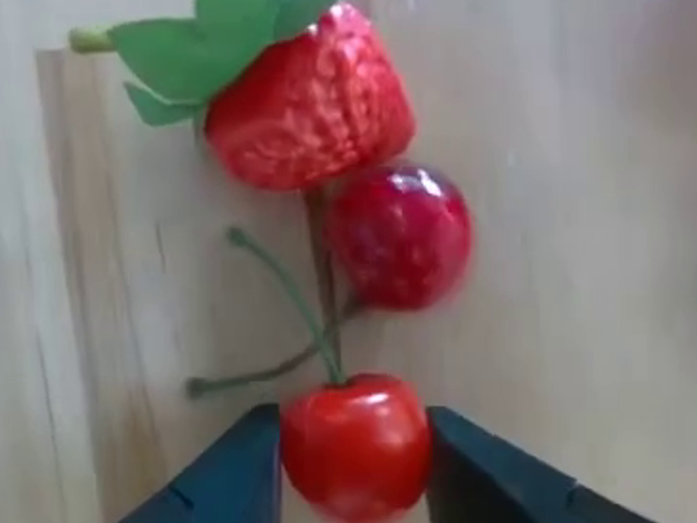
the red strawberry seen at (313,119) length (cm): 3
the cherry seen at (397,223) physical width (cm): 2
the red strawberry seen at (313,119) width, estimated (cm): 2
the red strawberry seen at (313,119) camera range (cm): 9
